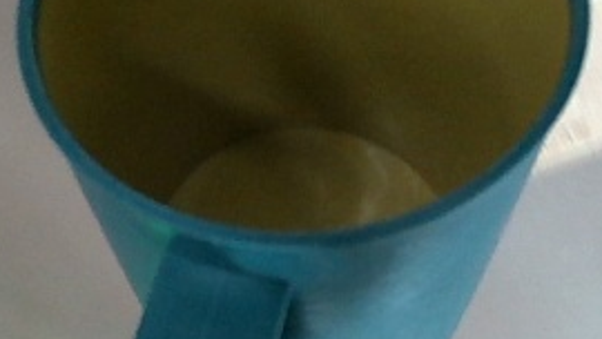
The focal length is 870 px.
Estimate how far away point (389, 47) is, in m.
0.182
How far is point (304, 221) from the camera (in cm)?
20.3
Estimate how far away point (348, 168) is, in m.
0.210
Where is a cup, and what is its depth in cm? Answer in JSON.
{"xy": [302, 21], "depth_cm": 18.3}
